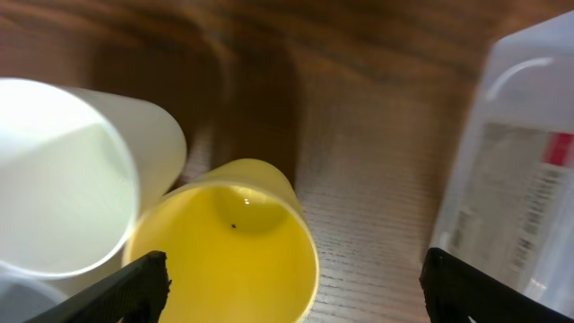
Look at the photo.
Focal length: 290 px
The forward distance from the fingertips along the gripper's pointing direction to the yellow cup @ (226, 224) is 3.3 in.
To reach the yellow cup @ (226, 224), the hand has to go left.
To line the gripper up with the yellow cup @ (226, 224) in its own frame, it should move 1.6 in left and 2.0 in down.
